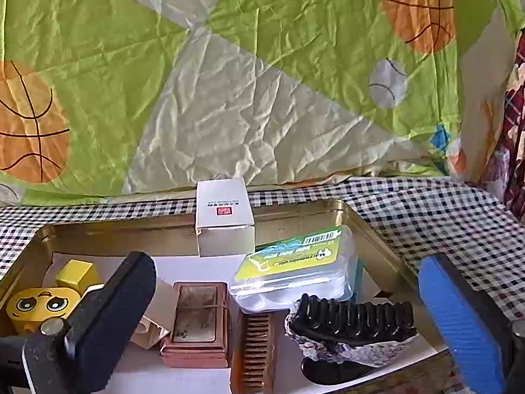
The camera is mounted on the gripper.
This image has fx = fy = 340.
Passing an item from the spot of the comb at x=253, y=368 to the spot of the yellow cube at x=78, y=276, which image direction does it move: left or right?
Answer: left
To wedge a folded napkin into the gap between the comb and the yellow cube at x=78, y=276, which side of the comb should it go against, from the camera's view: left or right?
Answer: left
